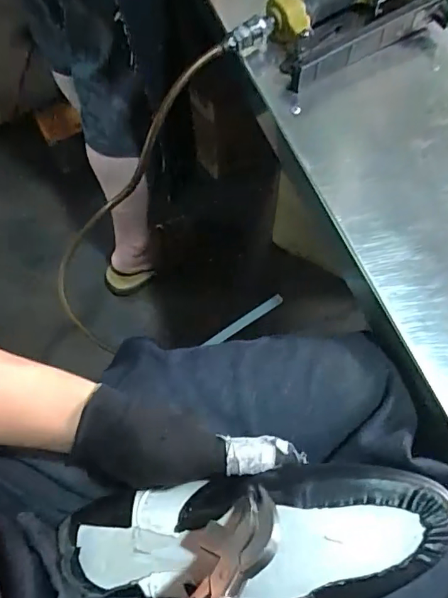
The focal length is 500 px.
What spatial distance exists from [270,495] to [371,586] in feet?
0.261

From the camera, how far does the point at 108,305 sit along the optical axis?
1.293 m

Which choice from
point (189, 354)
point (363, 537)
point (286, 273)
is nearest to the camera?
point (363, 537)

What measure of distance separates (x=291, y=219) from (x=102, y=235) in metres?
0.437

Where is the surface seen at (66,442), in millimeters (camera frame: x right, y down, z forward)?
(-109, 101, 339)

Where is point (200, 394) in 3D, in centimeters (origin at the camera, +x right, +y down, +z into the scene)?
(-1.9, 8.0, 40.2)

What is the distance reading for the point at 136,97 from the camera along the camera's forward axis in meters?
0.846

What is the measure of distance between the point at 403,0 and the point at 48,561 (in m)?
0.631

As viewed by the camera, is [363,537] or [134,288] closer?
[363,537]

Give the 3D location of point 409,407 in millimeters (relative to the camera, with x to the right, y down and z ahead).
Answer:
(149, 89, 393)

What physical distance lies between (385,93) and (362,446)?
1.202 ft

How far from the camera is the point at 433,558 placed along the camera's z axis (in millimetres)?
282

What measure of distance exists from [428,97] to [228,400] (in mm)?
371

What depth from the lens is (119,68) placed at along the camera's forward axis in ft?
2.701

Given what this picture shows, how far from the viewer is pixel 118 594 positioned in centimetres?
35.3

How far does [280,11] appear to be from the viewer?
551mm

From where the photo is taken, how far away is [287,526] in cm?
29.8

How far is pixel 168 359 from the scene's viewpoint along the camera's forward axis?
435 millimetres

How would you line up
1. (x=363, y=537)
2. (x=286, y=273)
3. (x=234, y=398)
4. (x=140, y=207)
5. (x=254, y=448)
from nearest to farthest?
1. (x=363, y=537)
2. (x=254, y=448)
3. (x=234, y=398)
4. (x=140, y=207)
5. (x=286, y=273)

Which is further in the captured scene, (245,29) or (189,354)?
(245,29)

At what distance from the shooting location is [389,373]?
1.341ft

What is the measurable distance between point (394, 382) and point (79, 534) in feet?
0.910

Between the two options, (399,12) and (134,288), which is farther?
(134,288)
